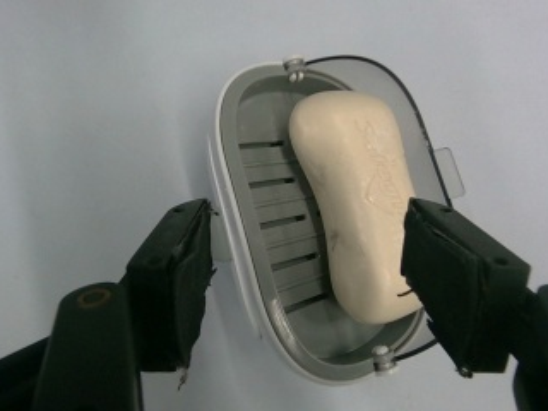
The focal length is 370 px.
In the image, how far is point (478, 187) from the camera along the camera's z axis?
20.9 centimetres

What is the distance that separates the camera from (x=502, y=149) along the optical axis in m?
0.21

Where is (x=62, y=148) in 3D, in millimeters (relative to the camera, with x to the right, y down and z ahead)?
(-106, -29, 186)

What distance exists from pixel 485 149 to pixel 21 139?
250 millimetres

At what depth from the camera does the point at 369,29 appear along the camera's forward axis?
218 mm

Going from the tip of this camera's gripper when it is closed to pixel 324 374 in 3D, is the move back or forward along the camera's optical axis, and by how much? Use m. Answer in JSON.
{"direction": "forward", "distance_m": 0.020}

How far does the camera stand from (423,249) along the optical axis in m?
0.09

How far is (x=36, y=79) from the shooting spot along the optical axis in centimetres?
19.1

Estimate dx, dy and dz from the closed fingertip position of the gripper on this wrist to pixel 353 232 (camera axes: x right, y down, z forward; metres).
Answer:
(0.022, 0.004, 0.036)

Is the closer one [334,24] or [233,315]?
[233,315]

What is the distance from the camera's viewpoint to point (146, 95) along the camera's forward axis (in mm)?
196

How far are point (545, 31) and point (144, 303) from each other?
0.946ft

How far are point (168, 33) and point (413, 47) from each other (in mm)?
142

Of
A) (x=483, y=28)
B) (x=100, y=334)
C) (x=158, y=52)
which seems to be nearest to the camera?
(x=100, y=334)

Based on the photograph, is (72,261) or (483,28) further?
(483,28)

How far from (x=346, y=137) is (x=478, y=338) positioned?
101 mm

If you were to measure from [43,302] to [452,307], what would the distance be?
17.4 cm

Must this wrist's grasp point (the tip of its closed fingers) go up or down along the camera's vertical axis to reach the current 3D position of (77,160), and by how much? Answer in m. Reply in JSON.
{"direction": "up", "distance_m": 0.029}

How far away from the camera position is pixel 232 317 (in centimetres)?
18.0

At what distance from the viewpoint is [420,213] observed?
0.09 metres

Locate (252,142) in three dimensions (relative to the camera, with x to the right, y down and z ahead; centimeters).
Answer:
(-0.9, -2.8, 16.5)

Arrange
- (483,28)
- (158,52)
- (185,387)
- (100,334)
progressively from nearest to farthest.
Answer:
(100,334) → (185,387) → (158,52) → (483,28)

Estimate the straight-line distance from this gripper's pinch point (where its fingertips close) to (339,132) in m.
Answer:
0.06

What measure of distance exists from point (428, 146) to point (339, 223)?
8.5 cm

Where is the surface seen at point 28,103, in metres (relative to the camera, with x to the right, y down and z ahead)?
(-0.125, -0.052, 0.188)

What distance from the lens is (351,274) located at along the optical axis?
15.0 cm
